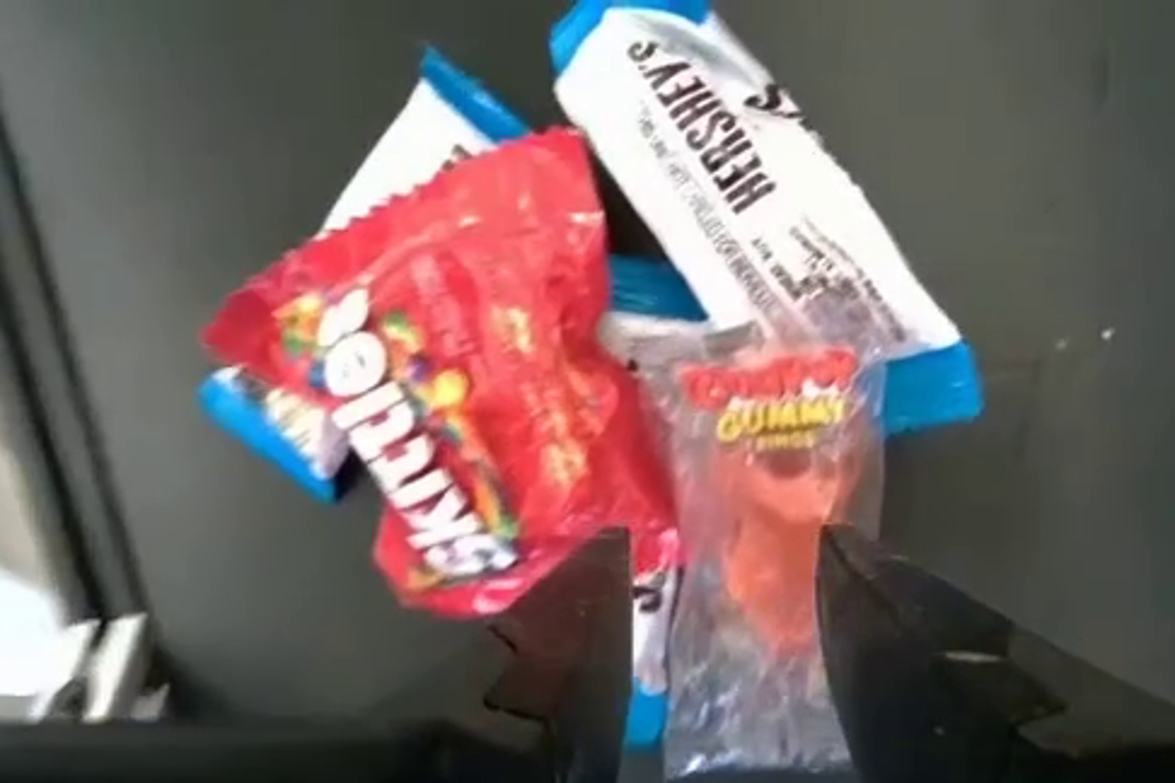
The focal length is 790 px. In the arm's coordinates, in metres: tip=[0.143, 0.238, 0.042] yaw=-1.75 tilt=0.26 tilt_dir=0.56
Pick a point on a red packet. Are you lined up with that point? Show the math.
Red packet: pixel (424, 317)
Going straight down, the gripper lands at: (741, 532)
Error right in the picture: about -0.051 m
Error up in the picture: about 0.033 m
Picture right, in the arm's axes = (cos(yaw), sin(yaw)) = (cos(-1.75), sin(-1.75)) = (-0.178, -0.984)
Picture up, in the arm's axes = (-sin(yaw), cos(yaw)) = (0.984, -0.178)
Move = error right * picture right + error up * picture up = -0.051 * (-0.178, -0.984) + 0.033 * (0.984, -0.178) = (0.042, 0.044) m
Goal = tip + move = (0.143, 0.238) + (0.042, 0.044) = (0.185, 0.282) m
Distance to move = sqrt(0.042^2 + 0.044^2) = 0.061 m
Lined up (within 0.02 m)? 0.061 >= 0.02, so no
